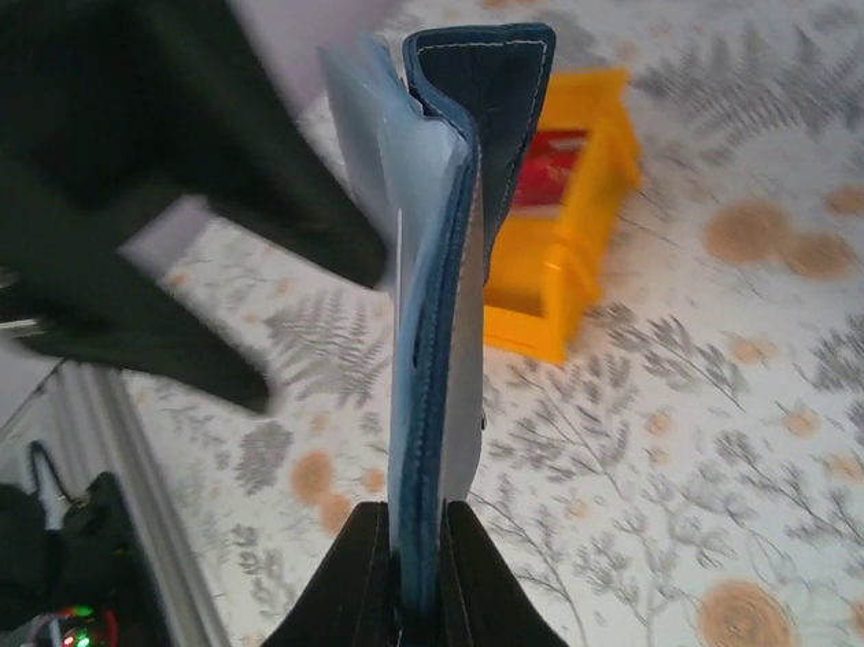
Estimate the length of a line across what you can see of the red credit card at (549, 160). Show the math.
True span ≈ 5.7 cm
Edges: (532, 208), (561, 132)
Span in pixels = √((561 − 532)² + (208 − 132)²) = 81 px
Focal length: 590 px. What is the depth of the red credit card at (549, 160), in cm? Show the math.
Distance = focal length × true span ÷ span in pixels = 590 × 5.7 ÷ 81 = 41.5 cm
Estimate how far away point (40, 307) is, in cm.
13.4
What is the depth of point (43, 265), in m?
0.104
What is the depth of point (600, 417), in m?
0.356
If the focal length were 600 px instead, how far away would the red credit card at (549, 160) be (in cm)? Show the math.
Distance = focal length × true span ÷ span in pixels = 600 × 5.7 ÷ 81 = 42.2 cm
